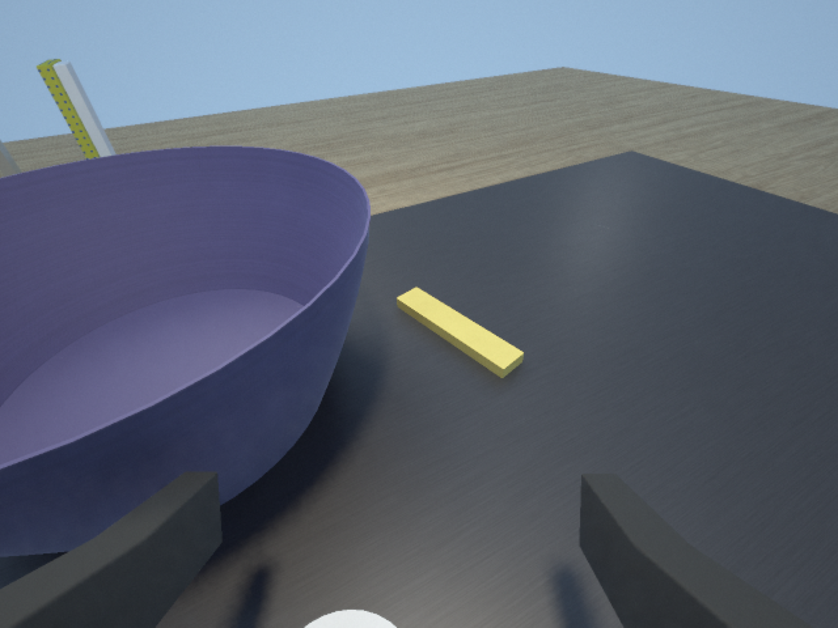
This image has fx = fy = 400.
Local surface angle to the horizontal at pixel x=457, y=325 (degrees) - 0°
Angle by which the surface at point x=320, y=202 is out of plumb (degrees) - 17°
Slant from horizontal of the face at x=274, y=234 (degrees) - 69°
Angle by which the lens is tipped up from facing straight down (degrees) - 51°
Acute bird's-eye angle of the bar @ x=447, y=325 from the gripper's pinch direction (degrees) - 47°
